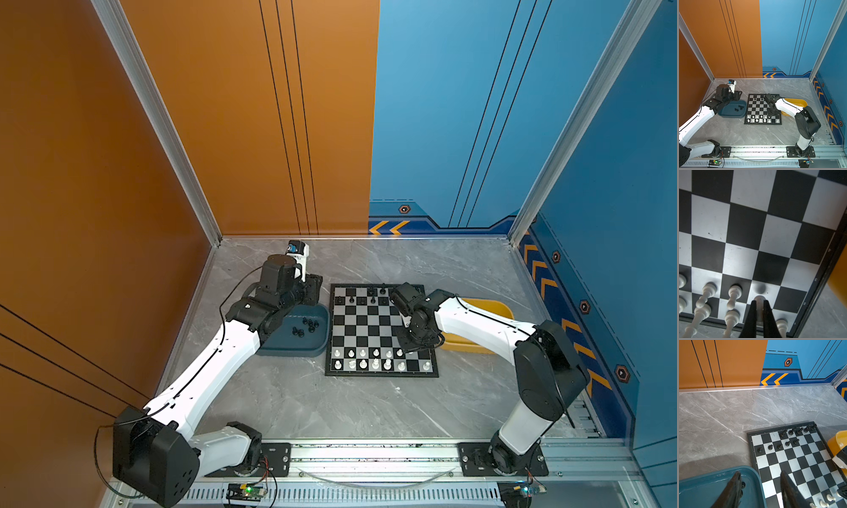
Centering the tool tip on the dark teal tray near (711,475) calls for a sideways translation of 12.1 cm to the left.
For the fingertips to be even with the dark teal tray near (711,475), the arm must advance 9.4 cm.
